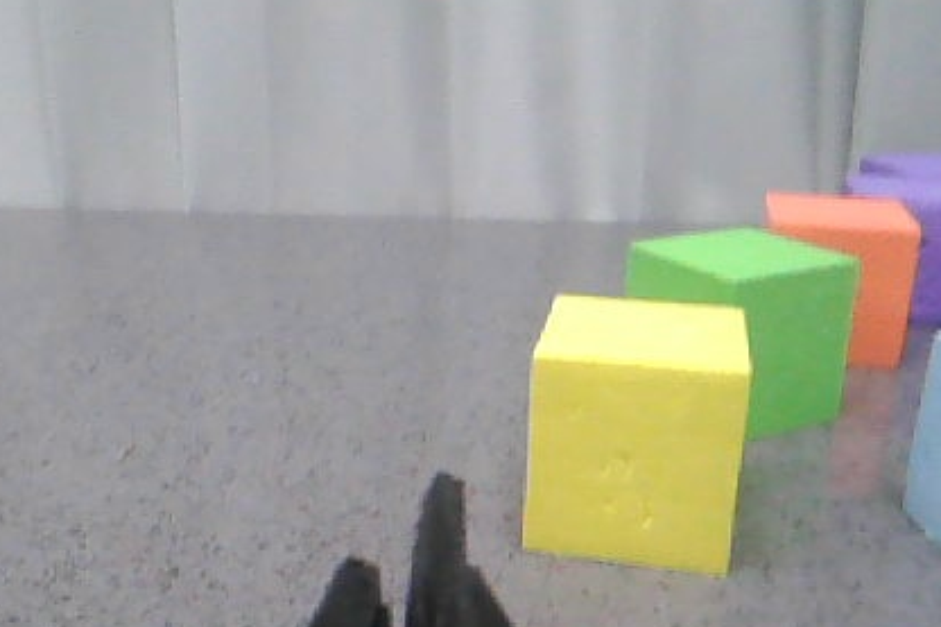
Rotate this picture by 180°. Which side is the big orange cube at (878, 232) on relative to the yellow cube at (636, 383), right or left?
left

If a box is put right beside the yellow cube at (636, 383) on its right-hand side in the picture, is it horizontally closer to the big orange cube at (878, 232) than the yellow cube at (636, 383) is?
yes

